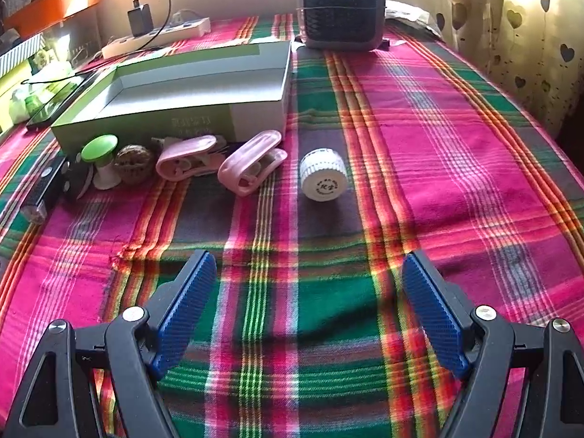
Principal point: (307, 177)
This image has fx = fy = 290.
> What is the 3D position of the small dark fan heater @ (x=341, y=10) relative to the camera, given as x, y, z in m with axes x right, y down, z forward?
(0.044, -0.212, 0.326)
